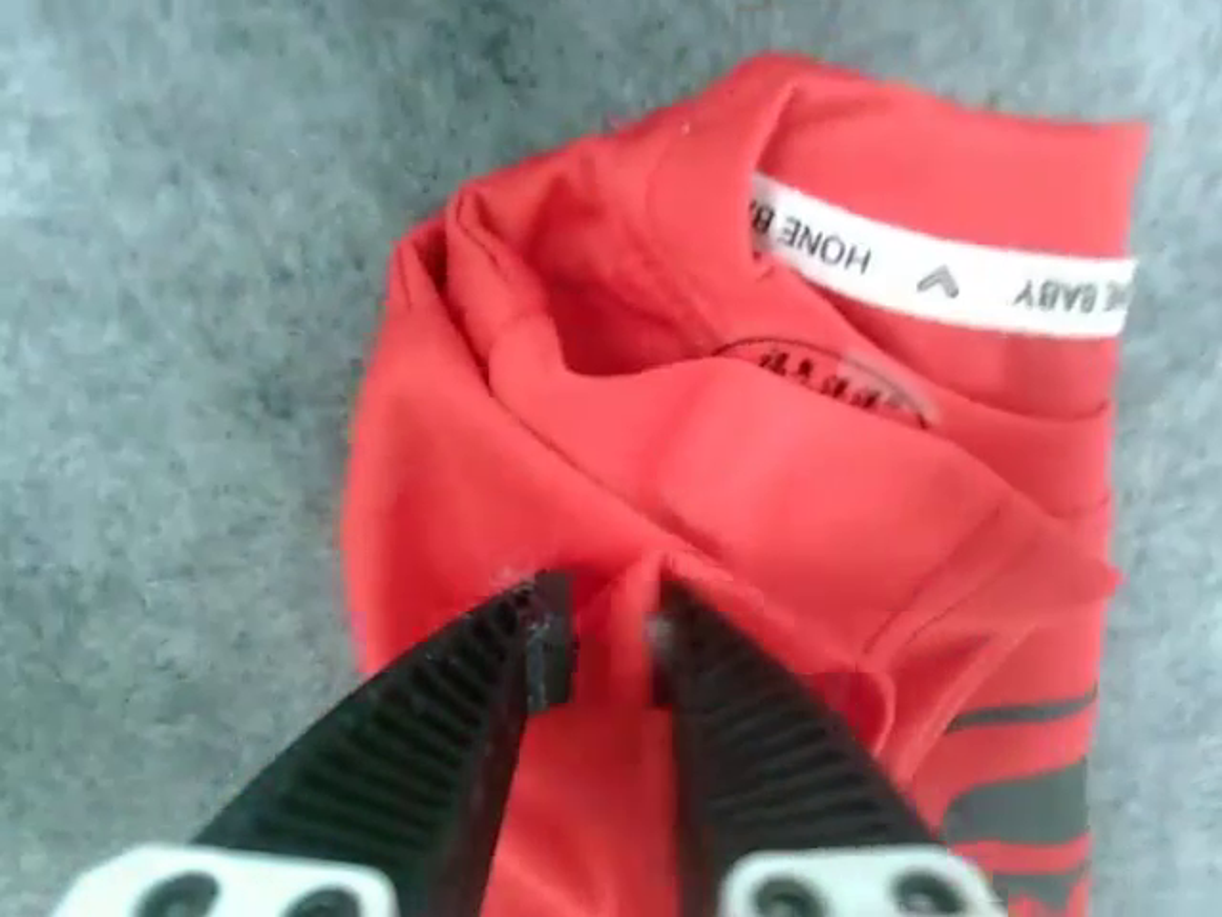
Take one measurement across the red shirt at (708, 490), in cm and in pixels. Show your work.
Real size ≈ 12.4 cm
Opposite edges: (351, 468), (1107, 515)
Apparent size = √((1107 - 351)² + (515 - 468)²) = 757 px
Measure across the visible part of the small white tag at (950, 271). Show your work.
Real size ≈ 6.0 cm
Opposite edges: (751, 226), (1126, 311)
Apparent size = √((1126 - 751)² + (311 - 226)²) = 385 px
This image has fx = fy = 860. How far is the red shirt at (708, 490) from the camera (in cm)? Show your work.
Depth = focal length · real size / apparent size = 860 · 12.4 / 757 = 14.1 cm
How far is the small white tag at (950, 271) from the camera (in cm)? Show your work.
Depth = focal length · real size / apparent size = 860 · 6.0 / 385 = 13.4 cm
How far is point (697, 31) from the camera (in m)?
0.138
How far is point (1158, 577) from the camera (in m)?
0.170
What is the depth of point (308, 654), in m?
0.169
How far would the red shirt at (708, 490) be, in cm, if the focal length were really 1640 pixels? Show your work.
Depth = focal length · real size / apparent size = 1640 · 12.4 / 757 = 26.9 cm
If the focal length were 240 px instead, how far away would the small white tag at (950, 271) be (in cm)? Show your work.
Depth = focal length · real size / apparent size = 240 · 6.0 / 385 = 3.7 cm
